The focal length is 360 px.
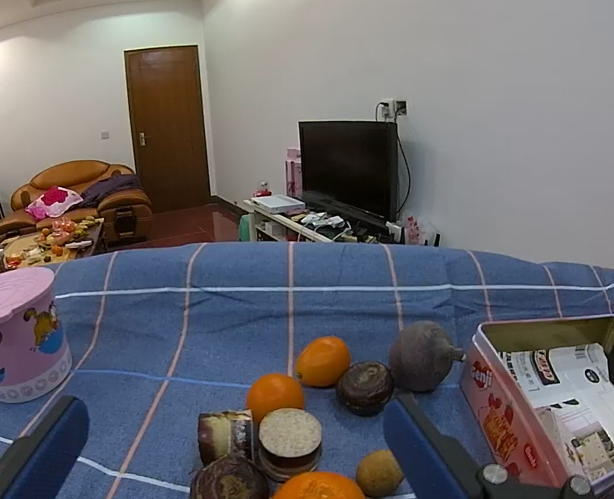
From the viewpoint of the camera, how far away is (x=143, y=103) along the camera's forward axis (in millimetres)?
3620

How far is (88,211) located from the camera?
2.660m

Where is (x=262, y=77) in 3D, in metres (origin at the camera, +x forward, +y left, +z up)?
(2.714, 0.301, 1.442)

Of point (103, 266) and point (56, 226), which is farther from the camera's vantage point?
point (56, 226)

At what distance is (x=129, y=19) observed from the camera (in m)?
3.245

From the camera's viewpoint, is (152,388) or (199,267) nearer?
(152,388)

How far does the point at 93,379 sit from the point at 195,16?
4730mm

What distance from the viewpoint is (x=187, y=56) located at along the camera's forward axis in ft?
12.272

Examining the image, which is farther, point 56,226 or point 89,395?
point 56,226

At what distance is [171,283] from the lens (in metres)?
0.303

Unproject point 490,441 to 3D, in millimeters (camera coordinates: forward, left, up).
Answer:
(183, -125, -114)

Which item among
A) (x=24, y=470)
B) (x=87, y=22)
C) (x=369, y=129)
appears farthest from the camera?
(x=87, y=22)

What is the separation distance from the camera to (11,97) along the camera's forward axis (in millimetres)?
2730

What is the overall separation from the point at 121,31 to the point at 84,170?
1820 millimetres

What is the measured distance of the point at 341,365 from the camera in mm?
236

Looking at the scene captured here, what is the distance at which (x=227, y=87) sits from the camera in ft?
11.229

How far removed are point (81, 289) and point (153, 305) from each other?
9.1 cm

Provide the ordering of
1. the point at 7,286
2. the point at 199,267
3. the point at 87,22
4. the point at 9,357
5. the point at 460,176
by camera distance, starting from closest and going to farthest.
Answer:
the point at 9,357 < the point at 7,286 < the point at 199,267 < the point at 460,176 < the point at 87,22

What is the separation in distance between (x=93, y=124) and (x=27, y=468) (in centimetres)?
431.5

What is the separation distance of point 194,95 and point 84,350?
4.308 metres

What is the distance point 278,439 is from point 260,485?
0.026 meters

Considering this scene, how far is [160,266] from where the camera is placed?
0.312 m

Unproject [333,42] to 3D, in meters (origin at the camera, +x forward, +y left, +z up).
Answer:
(1.862, -0.216, 1.222)
